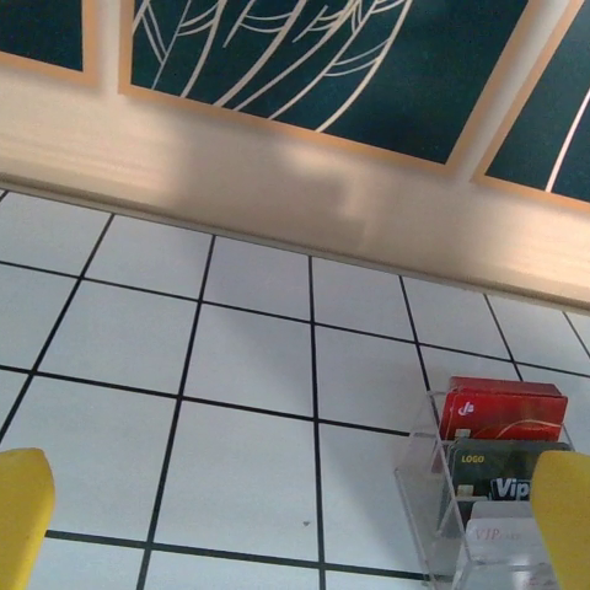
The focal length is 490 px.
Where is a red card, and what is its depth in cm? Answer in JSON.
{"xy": [504, 412], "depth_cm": 31.2}
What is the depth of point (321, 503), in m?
0.310
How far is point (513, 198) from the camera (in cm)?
50.3
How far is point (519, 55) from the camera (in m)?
0.414
